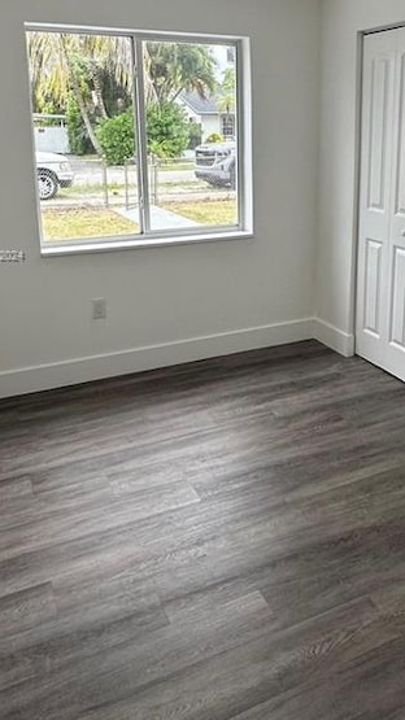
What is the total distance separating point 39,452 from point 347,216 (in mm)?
2231

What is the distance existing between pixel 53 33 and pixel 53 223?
1057 mm

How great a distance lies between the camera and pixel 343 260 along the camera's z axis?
383cm

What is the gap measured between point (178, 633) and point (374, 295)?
233cm

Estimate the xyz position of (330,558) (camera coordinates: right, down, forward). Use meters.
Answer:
(0.47, 0.69, 2.29)

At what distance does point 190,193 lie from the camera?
377 centimetres

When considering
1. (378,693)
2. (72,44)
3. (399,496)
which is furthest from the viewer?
(72,44)

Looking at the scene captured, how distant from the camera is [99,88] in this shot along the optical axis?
3.34 m

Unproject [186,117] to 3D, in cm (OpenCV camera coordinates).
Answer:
(-10, -152, 358)

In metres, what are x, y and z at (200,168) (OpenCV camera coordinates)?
(-0.01, -1.24, 3.73)

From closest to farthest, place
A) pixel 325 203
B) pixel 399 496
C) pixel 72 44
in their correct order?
pixel 399 496
pixel 72 44
pixel 325 203

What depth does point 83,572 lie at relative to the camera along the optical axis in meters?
2.34

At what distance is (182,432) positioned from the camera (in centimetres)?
323

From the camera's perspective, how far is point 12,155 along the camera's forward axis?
10.6 feet

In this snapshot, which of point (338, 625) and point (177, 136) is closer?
point (338, 625)

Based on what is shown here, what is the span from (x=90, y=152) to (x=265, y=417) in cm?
181

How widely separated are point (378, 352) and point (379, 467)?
1.13 m

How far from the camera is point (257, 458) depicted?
116 inches

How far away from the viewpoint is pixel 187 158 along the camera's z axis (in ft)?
12.0

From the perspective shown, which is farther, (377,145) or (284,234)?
(284,234)

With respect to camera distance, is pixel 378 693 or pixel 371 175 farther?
pixel 371 175

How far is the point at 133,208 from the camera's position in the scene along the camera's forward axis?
12.0ft

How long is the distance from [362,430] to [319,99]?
2131 mm
